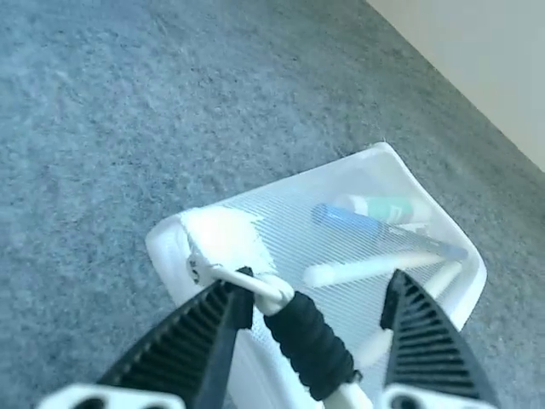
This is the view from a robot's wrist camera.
Measured in 3D, the distance from the black strap at (308, 336) to the point at (148, 189) is fifteen centimetres.
Measured in 3D, the distance from the point at (143, 23) to the point at (5, 285) is twenty-two centimetres.
Measured in 3D, the distance from the point at (522, 354) to the point at (49, 232) is thirty centimetres.
Measured in 3D, the distance from the point at (261, 89) to the point at (65, 250) is nineteen centimetres.
Comparing how far the point at (65, 250) and the black strap at (308, 336) are from the camera, the farther is the point at (65, 250).
The camera is separated from the point at (522, 354) by twenty-six centimetres.
The range from the camera to the point at (49, 232) is nineteen centimetres.
